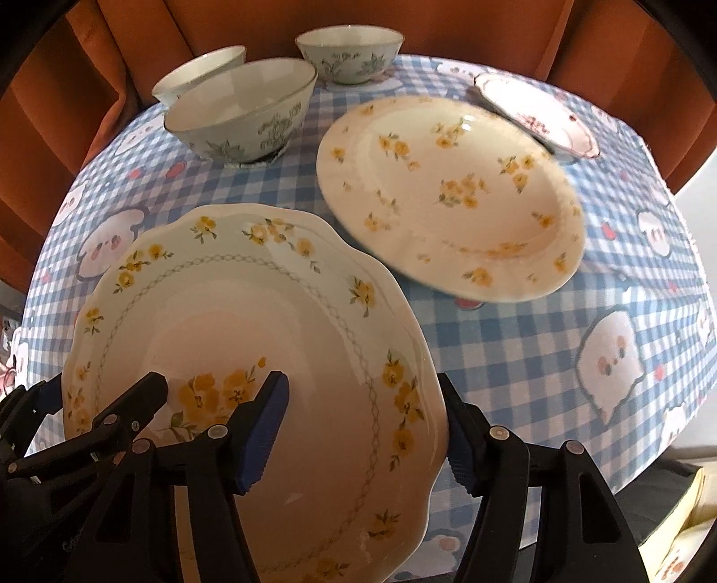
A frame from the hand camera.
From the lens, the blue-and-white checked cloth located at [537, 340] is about 15.4cm away.
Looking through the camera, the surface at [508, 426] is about 13.7cm away.
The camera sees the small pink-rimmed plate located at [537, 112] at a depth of 24.4cm.
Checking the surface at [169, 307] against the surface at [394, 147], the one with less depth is the surface at [169, 307].
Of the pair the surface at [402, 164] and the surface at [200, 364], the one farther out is the surface at [402, 164].
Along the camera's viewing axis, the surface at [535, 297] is 12.9cm out.
